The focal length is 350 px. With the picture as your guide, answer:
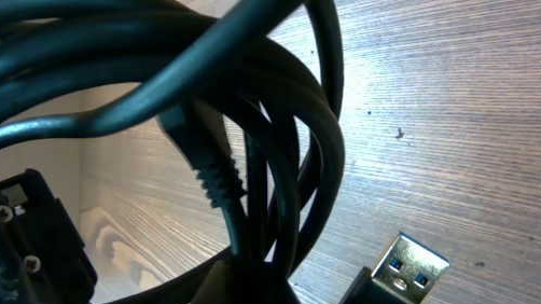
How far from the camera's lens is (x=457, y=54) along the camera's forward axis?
25.7cm

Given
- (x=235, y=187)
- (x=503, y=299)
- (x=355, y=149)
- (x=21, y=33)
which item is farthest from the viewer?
(x=355, y=149)

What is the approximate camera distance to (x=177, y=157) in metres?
0.515

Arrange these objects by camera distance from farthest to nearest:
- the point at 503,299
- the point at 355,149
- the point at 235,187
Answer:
the point at 355,149, the point at 503,299, the point at 235,187

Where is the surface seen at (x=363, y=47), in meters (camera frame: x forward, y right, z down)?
(0.307, 0.080, -0.090)

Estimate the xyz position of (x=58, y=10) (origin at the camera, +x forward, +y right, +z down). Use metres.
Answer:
(0.063, -0.040, -0.027)

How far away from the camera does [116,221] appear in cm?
66.9

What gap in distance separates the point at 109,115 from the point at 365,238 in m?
0.278

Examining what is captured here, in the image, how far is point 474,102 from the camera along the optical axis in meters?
0.250

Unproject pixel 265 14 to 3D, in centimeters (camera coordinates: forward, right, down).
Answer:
(5.6, -0.1, -2.2)

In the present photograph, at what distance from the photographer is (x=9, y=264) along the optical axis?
0.077 metres

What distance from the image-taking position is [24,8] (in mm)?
62

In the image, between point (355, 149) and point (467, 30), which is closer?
point (467, 30)

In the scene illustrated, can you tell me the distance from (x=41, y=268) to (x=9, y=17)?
10.7 centimetres

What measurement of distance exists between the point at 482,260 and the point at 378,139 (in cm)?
11.2

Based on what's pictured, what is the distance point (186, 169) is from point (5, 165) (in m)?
0.494

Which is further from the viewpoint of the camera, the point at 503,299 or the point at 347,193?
the point at 347,193

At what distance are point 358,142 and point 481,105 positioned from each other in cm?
9.6

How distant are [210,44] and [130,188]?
623mm

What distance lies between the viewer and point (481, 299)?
0.248m

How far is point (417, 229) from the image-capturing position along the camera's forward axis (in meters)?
0.277

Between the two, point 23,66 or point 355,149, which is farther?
point 355,149

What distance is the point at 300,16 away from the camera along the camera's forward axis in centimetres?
35.4
